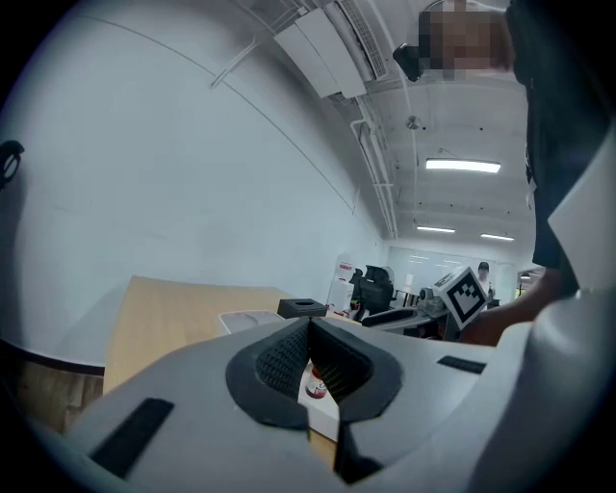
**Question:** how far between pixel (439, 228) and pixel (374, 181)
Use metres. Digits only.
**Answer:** 3.28

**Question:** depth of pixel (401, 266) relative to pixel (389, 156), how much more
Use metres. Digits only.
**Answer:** 2.24

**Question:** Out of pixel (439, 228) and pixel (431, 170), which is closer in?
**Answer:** pixel (431, 170)

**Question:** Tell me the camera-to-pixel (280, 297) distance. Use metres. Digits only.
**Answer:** 1.00

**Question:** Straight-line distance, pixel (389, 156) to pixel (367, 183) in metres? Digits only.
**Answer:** 0.91

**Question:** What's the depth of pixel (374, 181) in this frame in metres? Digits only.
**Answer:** 2.40

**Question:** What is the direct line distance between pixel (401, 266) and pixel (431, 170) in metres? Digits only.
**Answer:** 3.16

